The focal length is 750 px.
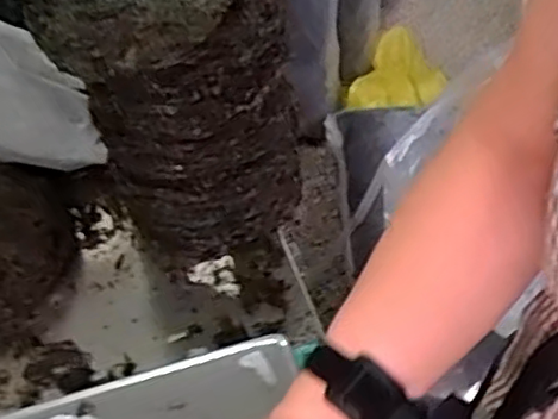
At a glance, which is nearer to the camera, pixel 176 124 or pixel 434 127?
pixel 176 124

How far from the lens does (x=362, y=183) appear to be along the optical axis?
145.3 cm

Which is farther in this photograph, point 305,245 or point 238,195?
point 305,245

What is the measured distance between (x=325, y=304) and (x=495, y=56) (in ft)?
1.95

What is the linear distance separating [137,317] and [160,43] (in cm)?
30.9

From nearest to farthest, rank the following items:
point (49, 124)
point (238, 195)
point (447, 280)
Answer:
point (447, 280) < point (238, 195) < point (49, 124)

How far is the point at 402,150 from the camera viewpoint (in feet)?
4.53

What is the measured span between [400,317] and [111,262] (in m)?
0.52

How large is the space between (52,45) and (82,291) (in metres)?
0.28

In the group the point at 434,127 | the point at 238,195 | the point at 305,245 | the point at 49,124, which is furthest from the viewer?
the point at 305,245

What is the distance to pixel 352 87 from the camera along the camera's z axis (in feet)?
5.83

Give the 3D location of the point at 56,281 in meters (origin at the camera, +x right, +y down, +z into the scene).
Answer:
(-0.243, 0.080, 0.841)

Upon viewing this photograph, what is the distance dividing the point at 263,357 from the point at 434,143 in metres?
0.97

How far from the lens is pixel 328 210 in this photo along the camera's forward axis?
169.1 centimetres

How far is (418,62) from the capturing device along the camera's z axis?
1908mm

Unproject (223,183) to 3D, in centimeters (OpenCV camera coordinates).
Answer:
(-5.7, -2.6, 78.3)

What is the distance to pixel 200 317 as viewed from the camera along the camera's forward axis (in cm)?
82.0

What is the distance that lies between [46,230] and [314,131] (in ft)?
3.20

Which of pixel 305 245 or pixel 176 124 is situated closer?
pixel 176 124

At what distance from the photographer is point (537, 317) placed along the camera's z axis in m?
0.45

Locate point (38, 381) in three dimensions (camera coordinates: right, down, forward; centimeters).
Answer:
(-24.5, 17.7, 78.2)

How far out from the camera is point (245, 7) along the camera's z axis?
68.2 cm

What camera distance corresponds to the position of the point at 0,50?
2.731 ft
